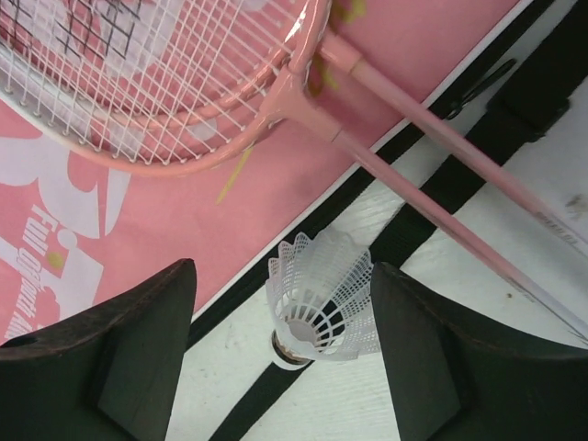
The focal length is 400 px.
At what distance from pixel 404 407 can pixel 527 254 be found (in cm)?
10.5

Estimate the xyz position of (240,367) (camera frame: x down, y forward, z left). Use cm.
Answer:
(9.6, 26.0, 3.5)

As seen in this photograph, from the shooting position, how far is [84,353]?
2.71 inches

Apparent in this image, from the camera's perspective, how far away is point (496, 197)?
6.69 inches

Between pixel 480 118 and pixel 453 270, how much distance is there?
0.239 ft

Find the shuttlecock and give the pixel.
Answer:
[321, 298]

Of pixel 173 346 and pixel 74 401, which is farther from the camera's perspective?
pixel 173 346

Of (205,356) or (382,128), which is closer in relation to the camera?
(382,128)

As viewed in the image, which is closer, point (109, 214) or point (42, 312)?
point (109, 214)

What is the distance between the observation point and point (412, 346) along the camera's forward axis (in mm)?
101

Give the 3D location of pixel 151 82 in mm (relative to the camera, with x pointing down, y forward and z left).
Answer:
(-64, 183, 66)

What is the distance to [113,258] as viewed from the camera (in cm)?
23.5

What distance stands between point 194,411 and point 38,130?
0.217 metres

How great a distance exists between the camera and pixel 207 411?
289mm

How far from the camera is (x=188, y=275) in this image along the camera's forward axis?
14.1 cm

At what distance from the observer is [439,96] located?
0.493 feet

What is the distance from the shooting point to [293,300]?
21.6 cm

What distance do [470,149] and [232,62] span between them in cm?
10.2
